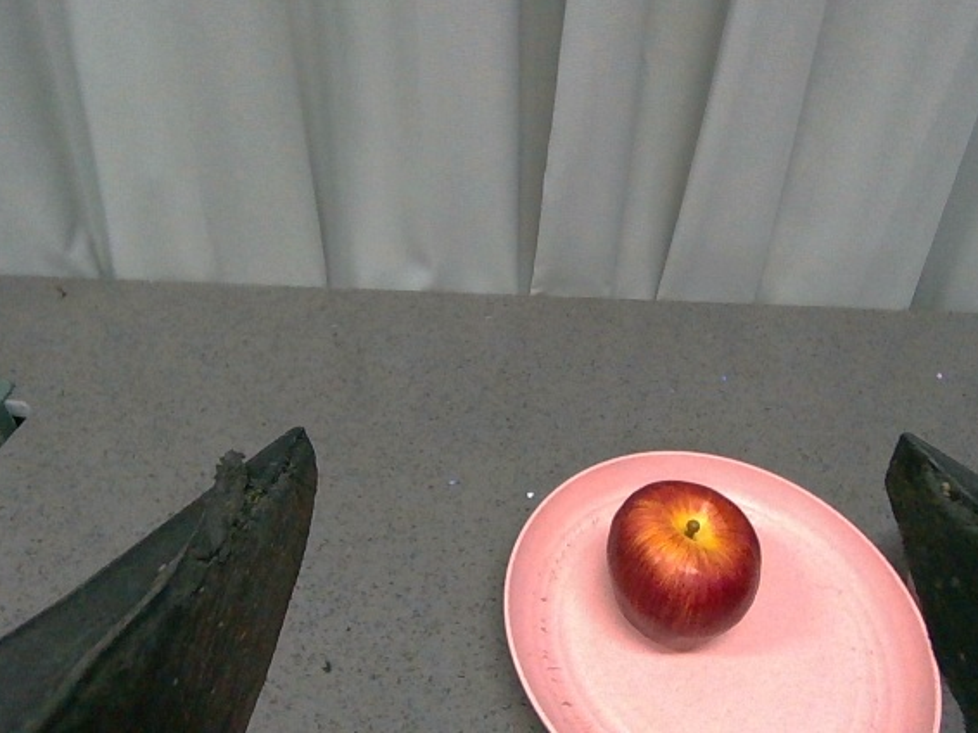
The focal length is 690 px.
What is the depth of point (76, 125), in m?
0.603
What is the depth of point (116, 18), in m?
0.540
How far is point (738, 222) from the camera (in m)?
0.640
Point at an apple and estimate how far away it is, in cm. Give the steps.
Location: (681, 543)
Opposite edges: (684, 481), (684, 649)
Apparent span = 649 - 481 = 168 px
True span ~ 8.4 cm
Distance from the camera = focal length * true span / apparent span = 690 * 8.4 / 168 = 34.5 cm
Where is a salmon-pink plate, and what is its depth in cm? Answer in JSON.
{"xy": [828, 656], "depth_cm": 37.0}
